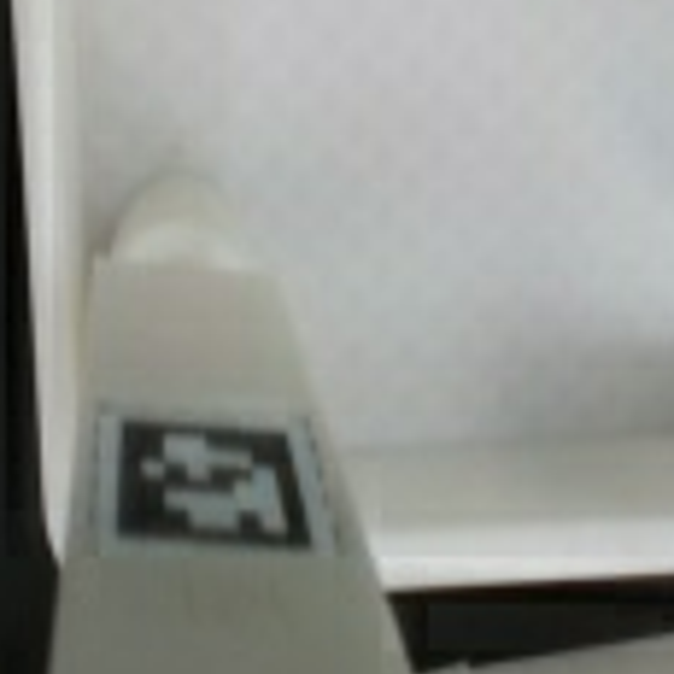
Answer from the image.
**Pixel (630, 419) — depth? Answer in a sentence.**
The depth is 0.209 m.

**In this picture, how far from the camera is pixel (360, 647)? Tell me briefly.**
Estimated at 0.083 m.

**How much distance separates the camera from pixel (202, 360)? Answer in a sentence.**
It's roughly 0.126 m from the lens.

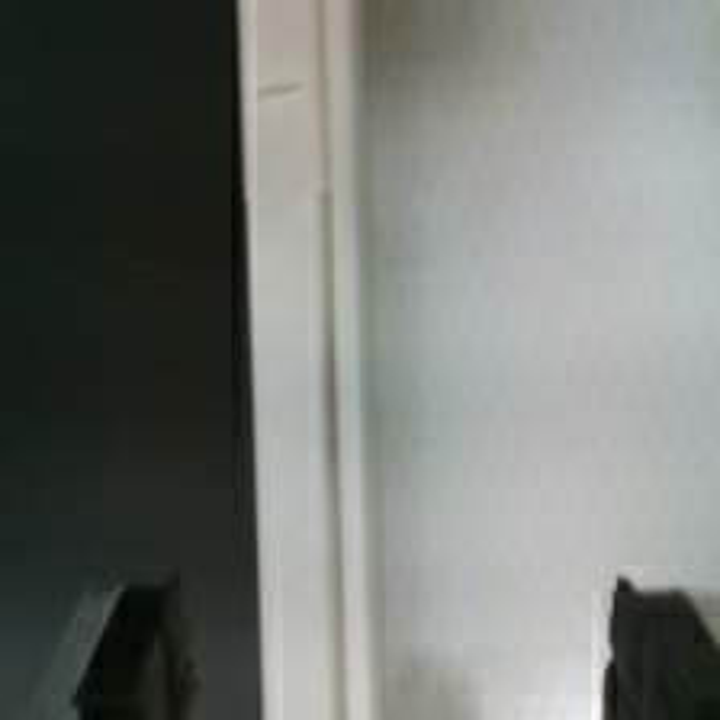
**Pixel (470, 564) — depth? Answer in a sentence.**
The depth is 0.168 m.

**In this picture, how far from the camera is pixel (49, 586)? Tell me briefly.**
Estimated at 0.198 m.

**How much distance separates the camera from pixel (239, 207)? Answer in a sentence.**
It's roughly 0.170 m from the lens.

